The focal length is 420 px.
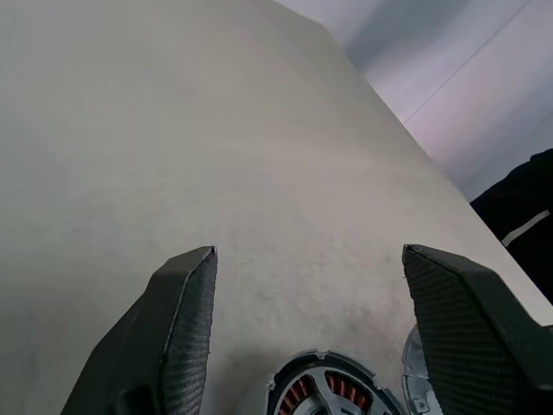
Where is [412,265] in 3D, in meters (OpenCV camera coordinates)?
(0.033, 0.014, 0.102)

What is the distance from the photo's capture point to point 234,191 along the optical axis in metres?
0.28

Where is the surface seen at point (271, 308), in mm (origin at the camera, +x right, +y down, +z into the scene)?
(-3, 56, 228)

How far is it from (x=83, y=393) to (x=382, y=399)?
0.16 m

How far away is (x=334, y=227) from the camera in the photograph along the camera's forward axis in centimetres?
33.0

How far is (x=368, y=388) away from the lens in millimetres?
188

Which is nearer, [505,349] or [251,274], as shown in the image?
[505,349]

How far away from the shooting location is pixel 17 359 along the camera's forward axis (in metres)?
0.14

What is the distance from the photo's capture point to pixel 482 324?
0.225ft

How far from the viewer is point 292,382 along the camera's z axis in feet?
0.55

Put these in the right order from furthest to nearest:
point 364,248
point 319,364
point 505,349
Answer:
point 364,248, point 319,364, point 505,349

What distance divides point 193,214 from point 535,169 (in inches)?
33.64

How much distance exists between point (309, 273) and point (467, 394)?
0.649ft

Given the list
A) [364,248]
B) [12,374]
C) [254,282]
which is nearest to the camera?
[12,374]

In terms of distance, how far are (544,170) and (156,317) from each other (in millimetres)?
961

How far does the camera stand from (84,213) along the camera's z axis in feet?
0.64

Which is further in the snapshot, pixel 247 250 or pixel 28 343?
pixel 247 250

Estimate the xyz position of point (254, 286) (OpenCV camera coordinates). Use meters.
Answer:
(-0.012, 0.044, 0.231)

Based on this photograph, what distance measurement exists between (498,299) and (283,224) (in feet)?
0.73

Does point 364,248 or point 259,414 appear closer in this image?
point 259,414

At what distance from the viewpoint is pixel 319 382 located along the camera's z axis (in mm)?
173

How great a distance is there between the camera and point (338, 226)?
33.6 cm

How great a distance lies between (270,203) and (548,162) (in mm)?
781
